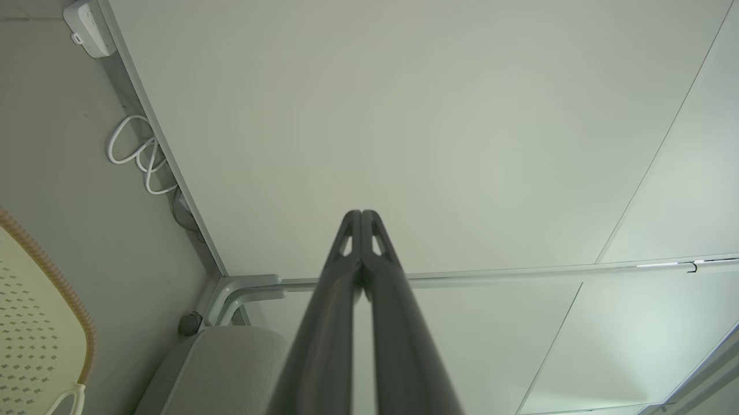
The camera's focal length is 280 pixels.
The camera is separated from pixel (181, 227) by 790 millimeters.
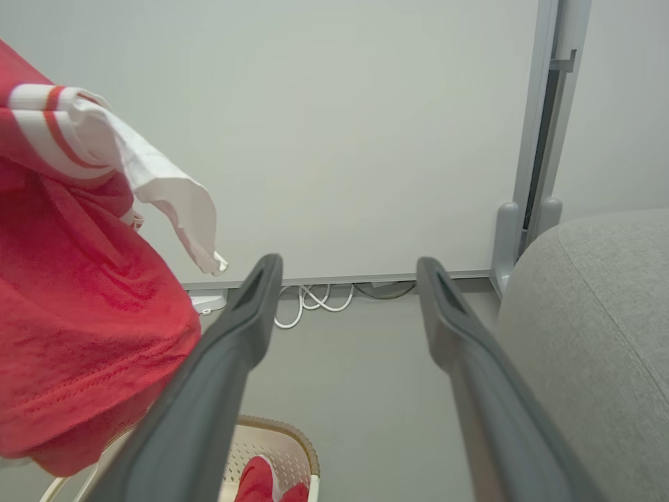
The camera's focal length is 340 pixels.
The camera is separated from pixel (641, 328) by 241 millimeters.
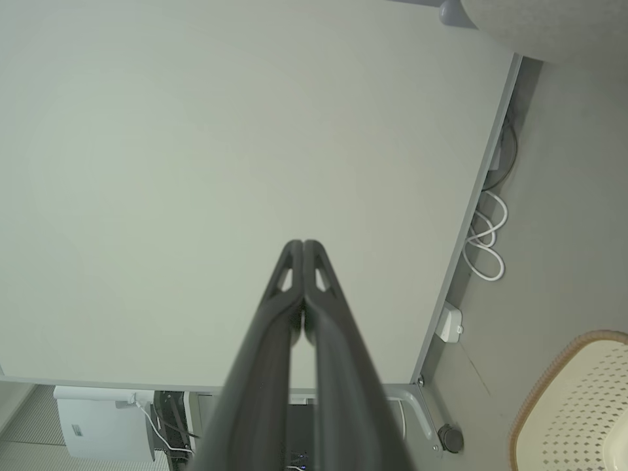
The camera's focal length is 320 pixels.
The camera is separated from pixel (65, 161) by 598 millimeters.
